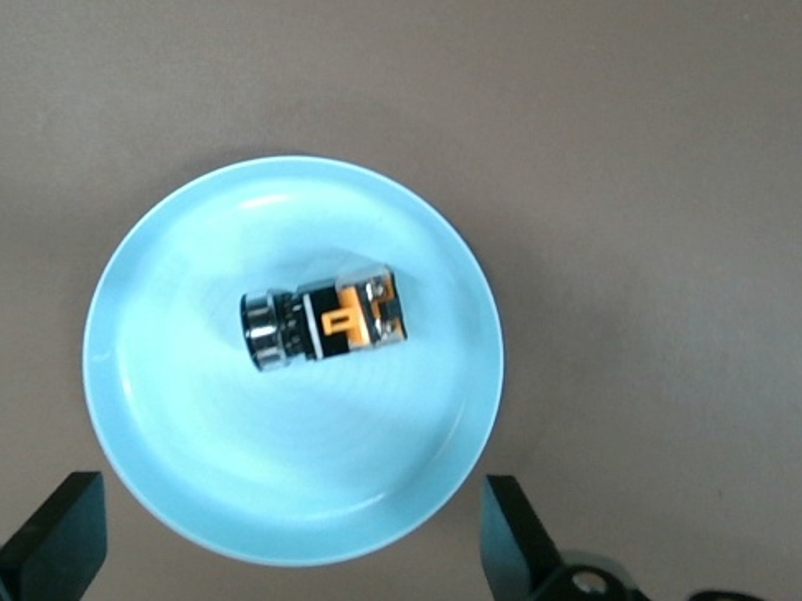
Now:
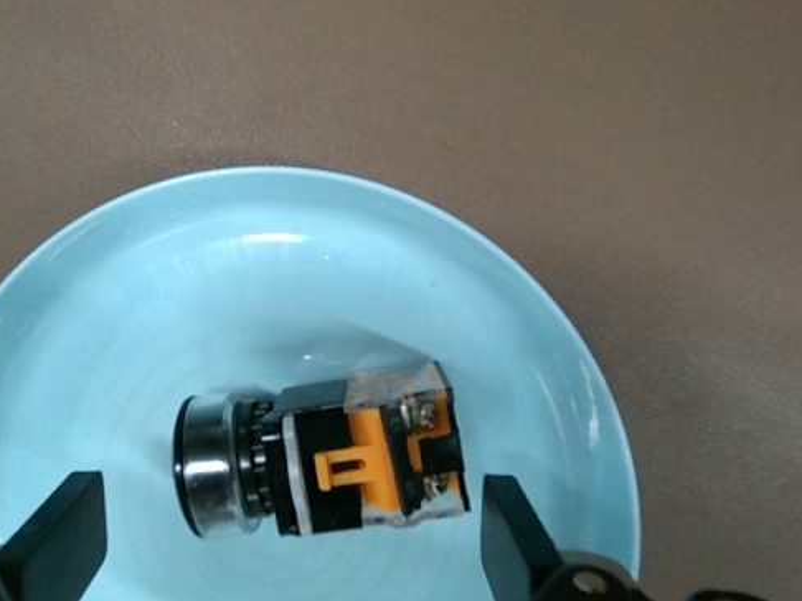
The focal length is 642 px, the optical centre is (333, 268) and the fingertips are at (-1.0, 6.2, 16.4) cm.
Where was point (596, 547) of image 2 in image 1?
[480, 360]
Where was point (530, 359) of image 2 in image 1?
[438, 258]
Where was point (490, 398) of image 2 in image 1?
[417, 283]
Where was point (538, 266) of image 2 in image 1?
[442, 205]
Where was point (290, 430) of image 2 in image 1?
[308, 301]
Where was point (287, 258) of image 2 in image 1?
[293, 210]
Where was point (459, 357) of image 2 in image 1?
[398, 261]
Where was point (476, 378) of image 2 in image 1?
[408, 273]
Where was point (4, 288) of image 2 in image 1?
[126, 240]
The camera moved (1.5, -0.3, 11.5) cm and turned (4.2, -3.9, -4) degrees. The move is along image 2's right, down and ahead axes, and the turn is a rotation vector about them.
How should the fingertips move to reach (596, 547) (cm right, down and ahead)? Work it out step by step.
In image 1: (480, 360)
Lens distortion: small
Without the rotation = (480, 360) rotated by (-4.2, 3.9, 4) degrees = (520, 423)
Shift in y = 423 - 547 = -124 px
Pixels from centre = 423 - 268 = 155 px
Depth = (focal length * move down - pixels from centre * move ahead) / shift = (642 * (-0.3) - 155 * 11.5) / (-124) = (-192.6 - 1782.5) / (-124) = -1975.1 / (-124) = 15.9 cm
Right of the camera = (x - centre x) * depth / focal length = (596 - 333) * 15.9 / 642 = 6.5 cm
Down from the camera = (y - centre y) * depth / focal length = (547 - 268) * 15.9 / 642 = 6.9 cm
From the fingertips = (right, down, depth) - fingertips = (6.5, 6.9, 15.9) - (-1.0, 6.2, 16.4) = (7.5, 0.7, -0.5) cm
Is that point where the fingertips would close? no
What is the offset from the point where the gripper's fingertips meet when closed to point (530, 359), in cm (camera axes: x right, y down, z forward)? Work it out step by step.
In image 1: (438, 258)
Lens distortion: small
Without the rotation = (438, 258) rotated by (-4.2, 3.9, 4) degrees = (482, 314)
Shift in x = 482 - 530 = -48 px
Pixels from centre = 482 - 333 = 149 px
Depth = (focal length * move right - pixels from centre * move ahead) / shift = (642 * 1.5 - 149 * 11.5) / (-48) = (963 - 1713.5) / (-48) = -750.5 / (-48) = 15.6 cm
Right of the camera = (x - centre x) * depth / focal length = (530 - 333) * 15.6 / 642 = 4.8 cm
Down from the camera = (y - centre y) * depth / focal length = (359 - 268) * 15.6 / 642 = 2.2 cm
From the fingertips = (right, down, depth) - fingertips = (4.8, 2.2, 15.6) - (-1.0, 6.2, 16.4) = (5.8, -4.0, -0.8) cm
Is that point where the fingertips would close? no
